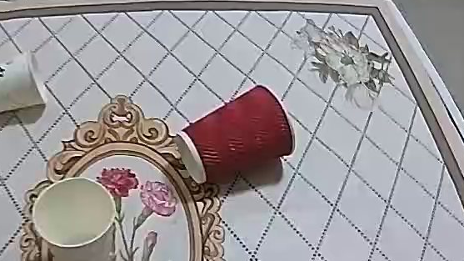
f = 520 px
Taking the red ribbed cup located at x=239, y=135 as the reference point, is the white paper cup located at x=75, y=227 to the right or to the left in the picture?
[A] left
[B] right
[A] left
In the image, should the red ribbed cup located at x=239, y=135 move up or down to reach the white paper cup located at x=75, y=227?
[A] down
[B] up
[A] down
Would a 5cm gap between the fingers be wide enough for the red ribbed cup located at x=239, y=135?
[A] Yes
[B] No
[B] No
